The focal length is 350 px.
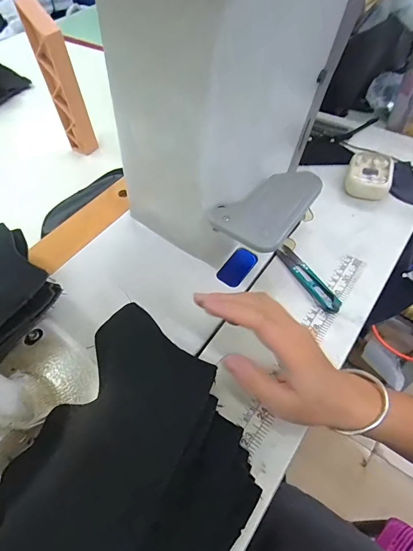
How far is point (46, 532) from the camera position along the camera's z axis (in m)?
0.211

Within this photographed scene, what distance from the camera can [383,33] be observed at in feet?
1.938

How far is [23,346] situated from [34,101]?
60.4 centimetres

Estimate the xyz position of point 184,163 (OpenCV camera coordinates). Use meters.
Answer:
(-0.019, -0.098, 0.303)

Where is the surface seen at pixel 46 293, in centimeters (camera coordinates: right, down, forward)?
(-13.9, 1.5, 30.2)

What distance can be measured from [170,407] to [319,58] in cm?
32.2

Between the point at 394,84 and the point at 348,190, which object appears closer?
the point at 348,190

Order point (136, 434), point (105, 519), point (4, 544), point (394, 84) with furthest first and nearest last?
point (394, 84) → point (136, 434) → point (105, 519) → point (4, 544)

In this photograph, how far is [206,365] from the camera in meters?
0.272

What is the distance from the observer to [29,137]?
0.621m

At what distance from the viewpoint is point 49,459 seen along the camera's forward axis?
0.781ft

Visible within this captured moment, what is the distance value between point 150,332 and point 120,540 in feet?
0.457

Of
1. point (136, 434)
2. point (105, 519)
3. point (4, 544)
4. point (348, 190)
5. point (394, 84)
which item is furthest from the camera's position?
point (394, 84)

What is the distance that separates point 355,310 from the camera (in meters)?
0.355

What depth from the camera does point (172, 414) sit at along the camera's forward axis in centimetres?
26.1

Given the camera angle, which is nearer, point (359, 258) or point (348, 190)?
point (359, 258)

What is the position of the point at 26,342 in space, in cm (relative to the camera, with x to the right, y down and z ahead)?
(-16.9, 6.3, 32.7)

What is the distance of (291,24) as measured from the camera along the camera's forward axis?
29.8 centimetres

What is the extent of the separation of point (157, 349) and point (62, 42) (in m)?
0.412

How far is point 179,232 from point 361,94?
1.620 feet

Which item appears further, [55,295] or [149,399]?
[55,295]

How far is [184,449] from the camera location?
0.253 m

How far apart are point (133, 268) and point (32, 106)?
541 millimetres
